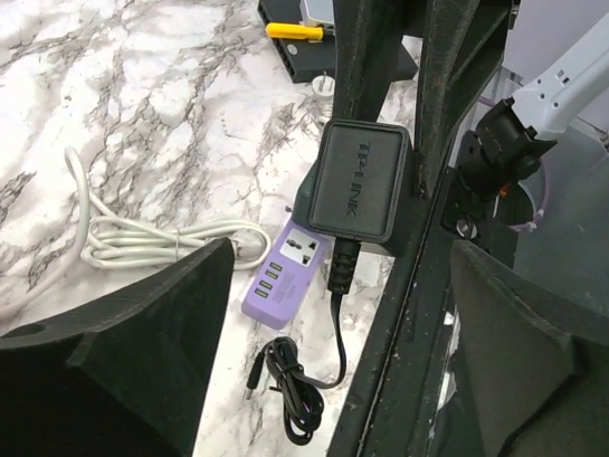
The separation between the fingertips and the black adapter plug at (x=363, y=167) measures 0.037 metres.
